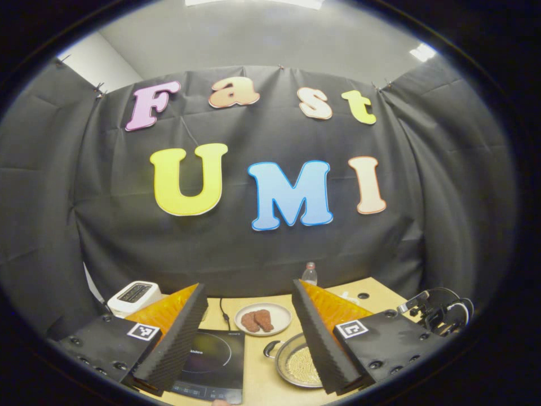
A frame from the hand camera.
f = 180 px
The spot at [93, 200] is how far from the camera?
55.2 cm

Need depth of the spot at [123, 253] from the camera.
60.3 cm

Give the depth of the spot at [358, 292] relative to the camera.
64.0 cm

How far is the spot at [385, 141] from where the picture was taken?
83.5 cm

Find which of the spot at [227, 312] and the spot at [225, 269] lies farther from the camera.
the spot at [225, 269]

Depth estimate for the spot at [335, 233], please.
74.3 cm

